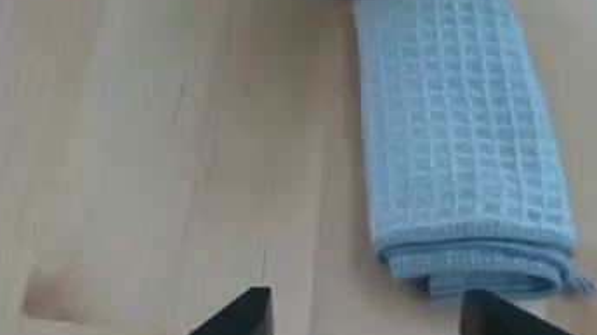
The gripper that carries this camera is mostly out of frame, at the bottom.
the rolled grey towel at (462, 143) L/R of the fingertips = Right
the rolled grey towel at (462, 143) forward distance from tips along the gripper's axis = 9 centimeters
